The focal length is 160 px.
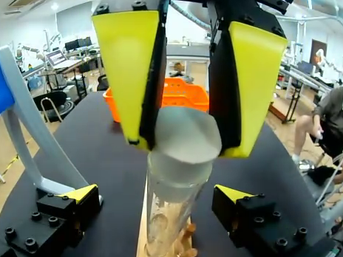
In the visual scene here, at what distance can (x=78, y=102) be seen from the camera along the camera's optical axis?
2.140 meters

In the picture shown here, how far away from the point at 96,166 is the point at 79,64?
6.158 ft

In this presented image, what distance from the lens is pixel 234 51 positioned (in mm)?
70

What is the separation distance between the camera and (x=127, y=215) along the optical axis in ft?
0.718

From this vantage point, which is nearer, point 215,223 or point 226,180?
point 215,223

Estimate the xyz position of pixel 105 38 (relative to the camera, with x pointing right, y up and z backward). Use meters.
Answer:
(-0.032, 0.046, -0.065)

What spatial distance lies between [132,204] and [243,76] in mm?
248

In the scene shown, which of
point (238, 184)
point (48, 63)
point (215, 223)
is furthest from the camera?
point (48, 63)

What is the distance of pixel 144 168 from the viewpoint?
0.305 meters

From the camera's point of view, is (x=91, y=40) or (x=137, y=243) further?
(x=91, y=40)

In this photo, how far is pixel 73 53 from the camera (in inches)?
158.76

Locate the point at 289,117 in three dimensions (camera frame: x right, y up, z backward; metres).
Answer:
(1.972, 0.179, -2.065)

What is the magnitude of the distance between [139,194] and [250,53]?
0.261 meters

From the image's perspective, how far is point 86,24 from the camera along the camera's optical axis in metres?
3.994

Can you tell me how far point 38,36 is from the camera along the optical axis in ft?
10.170

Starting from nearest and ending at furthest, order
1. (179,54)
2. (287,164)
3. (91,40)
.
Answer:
(287,164)
(179,54)
(91,40)

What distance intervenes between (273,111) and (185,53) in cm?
168.3

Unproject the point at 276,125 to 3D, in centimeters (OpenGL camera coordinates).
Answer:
(151.4, 5.0, -189.9)

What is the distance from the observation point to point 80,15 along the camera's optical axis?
3738 millimetres

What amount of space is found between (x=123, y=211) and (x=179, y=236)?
10.3 cm

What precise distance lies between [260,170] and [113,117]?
1.336 feet

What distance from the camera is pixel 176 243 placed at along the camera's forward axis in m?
0.174

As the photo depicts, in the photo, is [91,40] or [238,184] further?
[91,40]
